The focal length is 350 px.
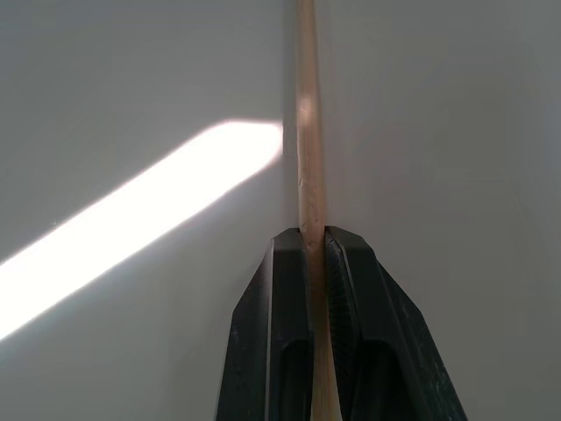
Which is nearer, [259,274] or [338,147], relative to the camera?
[259,274]

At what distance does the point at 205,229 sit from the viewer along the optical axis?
0.105 meters

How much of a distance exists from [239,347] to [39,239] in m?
0.088

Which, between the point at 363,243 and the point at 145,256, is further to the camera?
the point at 145,256

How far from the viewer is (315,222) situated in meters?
0.098

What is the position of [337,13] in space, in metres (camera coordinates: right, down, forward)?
(0.020, -0.067, 0.114)

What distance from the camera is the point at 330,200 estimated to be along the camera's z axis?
4.04 inches

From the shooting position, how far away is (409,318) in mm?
66

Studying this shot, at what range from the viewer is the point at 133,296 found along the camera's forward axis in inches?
4.06

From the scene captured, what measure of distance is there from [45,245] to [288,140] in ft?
0.279

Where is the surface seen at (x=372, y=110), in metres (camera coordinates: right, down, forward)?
(0.028, -0.032, 0.105)

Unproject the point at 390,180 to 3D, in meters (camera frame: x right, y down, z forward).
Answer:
(0.032, -0.010, 0.101)

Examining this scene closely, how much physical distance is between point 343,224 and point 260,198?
25 mm

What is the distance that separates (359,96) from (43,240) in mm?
111

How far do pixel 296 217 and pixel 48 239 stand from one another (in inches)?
3.17

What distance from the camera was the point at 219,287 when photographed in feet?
0.327

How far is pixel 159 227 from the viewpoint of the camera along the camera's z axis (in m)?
0.107

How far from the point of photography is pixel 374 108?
10.5 cm

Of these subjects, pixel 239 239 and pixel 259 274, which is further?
pixel 239 239

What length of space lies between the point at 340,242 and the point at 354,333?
0.025 meters

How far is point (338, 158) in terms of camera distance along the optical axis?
0.104m
